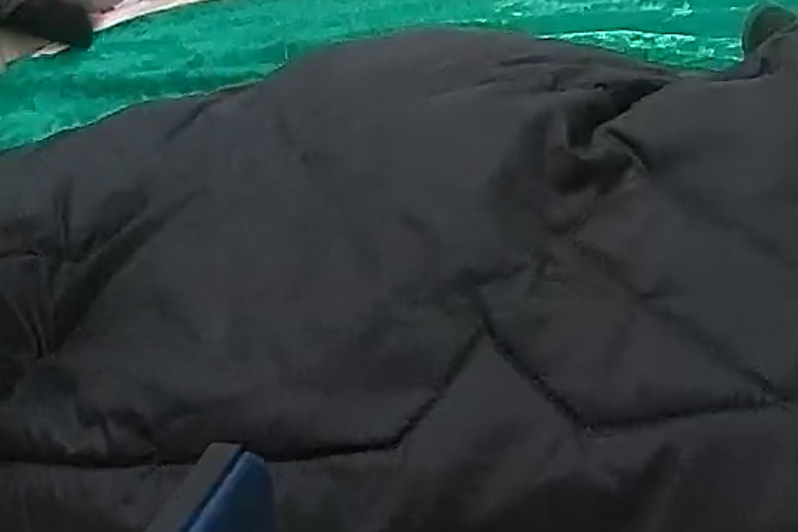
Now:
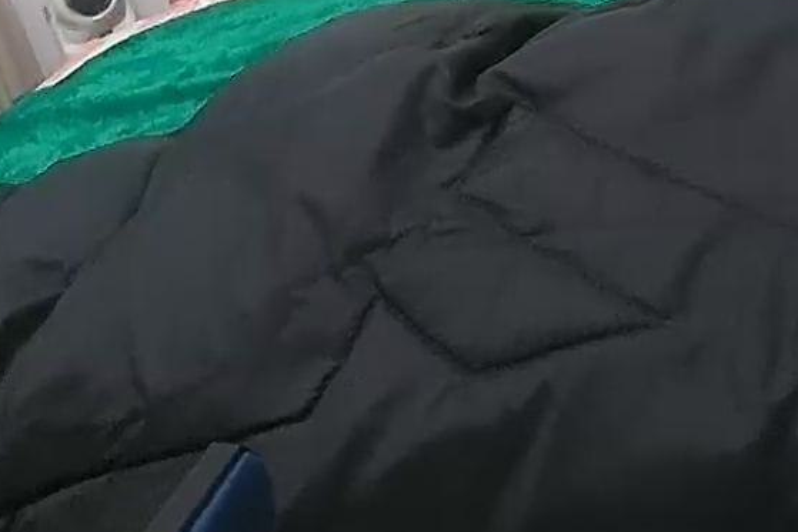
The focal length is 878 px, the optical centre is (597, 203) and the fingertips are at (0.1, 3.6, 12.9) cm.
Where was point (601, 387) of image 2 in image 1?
[723, 459]
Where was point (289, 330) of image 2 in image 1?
[381, 351]
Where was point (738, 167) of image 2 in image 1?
out of view
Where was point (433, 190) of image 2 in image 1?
[548, 234]
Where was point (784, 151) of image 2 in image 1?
out of view
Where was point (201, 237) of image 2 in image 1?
[270, 246]
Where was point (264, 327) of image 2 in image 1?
[354, 343]
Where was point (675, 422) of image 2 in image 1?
[794, 503]
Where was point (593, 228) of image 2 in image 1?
[713, 298]
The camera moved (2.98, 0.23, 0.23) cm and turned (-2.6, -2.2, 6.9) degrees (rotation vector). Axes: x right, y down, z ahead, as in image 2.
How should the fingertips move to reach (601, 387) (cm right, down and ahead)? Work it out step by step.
In image 1: (723, 459)
Lens distortion: small
With the camera's turn undone = (723, 459) rotated by (2.6, 2.2, -6.9) degrees = (783, 399)
Shift in x = 783 - 601 = 182 px
Pixels from centre = 783 - 597 = 186 px
Depth = (focal length × move right - pixels from centre × move ahead) / shift = (878 × 2.98 - 186 × 0.23) / 182 = (2616.44 - 42.78) / 182 = 2573.66 / 182 = 14.1 cm
Right of the camera = (x - centre x) × depth / focal length = (601 - 597) × 14.1 / 878 = 0.1 cm
Down from the camera = (y - centre y) × depth / focal length = (387 - 203) × 14.1 / 878 = 3.0 cm
Offset = (right, down, depth) - fingertips = (0.1, 3.0, 14.1) - (0.1, 3.6, 12.9) = (0.0, -0.6, 1.2) cm
Between the fingers? maybe
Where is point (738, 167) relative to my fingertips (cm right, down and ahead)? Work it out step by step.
In image 1: out of view, so can't triangulate
Depth ≈ 16.6 cm
Right of the camera = (x - centre x) × depth / focal length = (738 - 597) × 16.6 / 878 = 2.7 cm
Down from the camera = (y - centre y) × depth / focal length = (167 - 203) × 16.6 / 878 = -0.7 cm
Offset = (right, down, depth) - fingertips = (2.7, -0.7, 16.6) - (0.1, 3.6, 12.9) = (2.6, -4.3, 3.7) cm
Between the fingers? no
